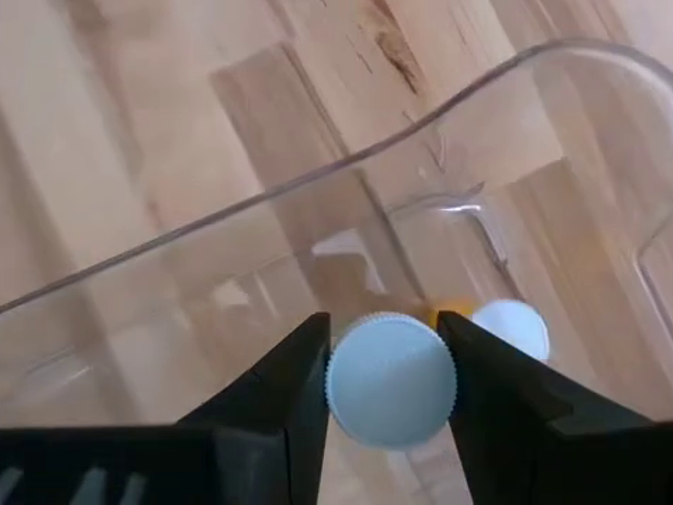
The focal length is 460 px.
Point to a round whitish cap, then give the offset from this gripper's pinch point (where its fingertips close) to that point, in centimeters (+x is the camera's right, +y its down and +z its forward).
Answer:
[390, 382], offset (-0.3, 0.7, -2.1)

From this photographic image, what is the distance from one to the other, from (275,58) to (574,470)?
0.199 meters

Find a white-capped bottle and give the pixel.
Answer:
(511, 330)

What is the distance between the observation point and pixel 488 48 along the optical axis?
20.5cm

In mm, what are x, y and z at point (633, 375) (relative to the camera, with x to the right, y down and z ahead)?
(132, 55, 198)

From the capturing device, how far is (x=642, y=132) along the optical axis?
203 millimetres

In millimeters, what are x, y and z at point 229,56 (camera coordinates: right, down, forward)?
(-48, -88, 206)

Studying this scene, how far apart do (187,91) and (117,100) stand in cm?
3.2

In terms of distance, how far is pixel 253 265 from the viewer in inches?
7.93

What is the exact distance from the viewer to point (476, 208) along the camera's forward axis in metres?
0.201

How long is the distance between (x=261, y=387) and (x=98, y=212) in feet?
0.552

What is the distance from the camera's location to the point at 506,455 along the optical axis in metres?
0.068

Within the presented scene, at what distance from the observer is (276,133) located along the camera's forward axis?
204mm

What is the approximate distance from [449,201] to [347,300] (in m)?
0.064

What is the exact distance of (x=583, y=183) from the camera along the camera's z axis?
0.201 m

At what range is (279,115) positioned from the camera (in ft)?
0.670
